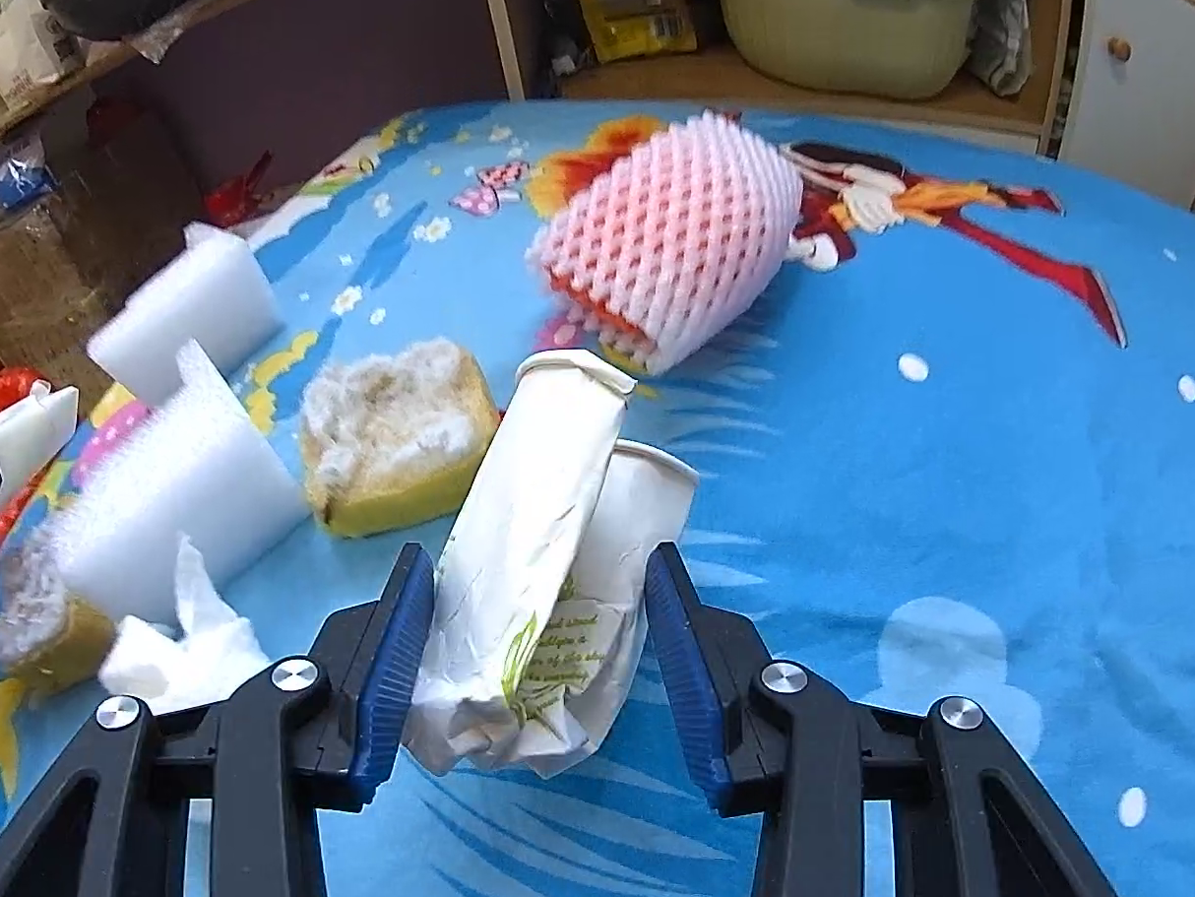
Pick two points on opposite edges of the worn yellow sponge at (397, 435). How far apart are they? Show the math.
Physical size ≈ 5.6 cm
Endpoints: (377, 355), (419, 522)
Apparent size = √((419 - 377)² + (522 - 355)²) = 172 px
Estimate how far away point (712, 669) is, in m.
0.078
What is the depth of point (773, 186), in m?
0.209
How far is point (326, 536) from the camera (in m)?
0.193
